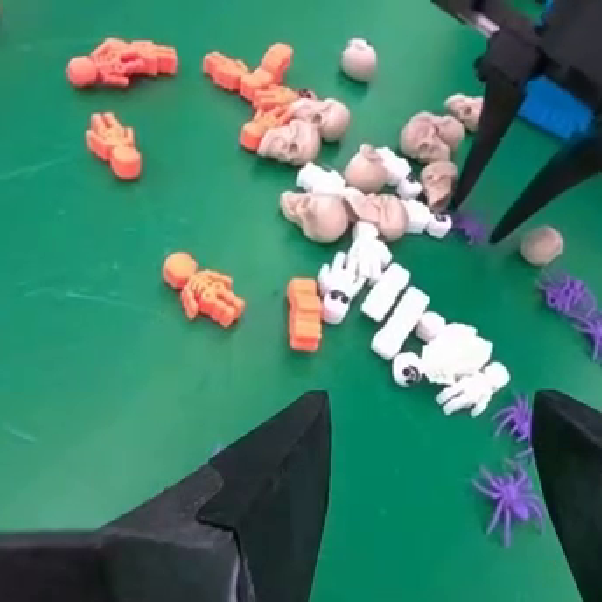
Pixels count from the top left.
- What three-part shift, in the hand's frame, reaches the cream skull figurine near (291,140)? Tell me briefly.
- The move is 5.1cm left, 4.3cm up and 17.8cm forward.
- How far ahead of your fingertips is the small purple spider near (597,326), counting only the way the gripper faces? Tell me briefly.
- About 19.2cm.
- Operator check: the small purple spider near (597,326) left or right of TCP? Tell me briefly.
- My answer: right.
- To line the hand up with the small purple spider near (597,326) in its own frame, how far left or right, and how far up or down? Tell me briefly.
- Move the gripper 10.8cm right and 5.4cm down.
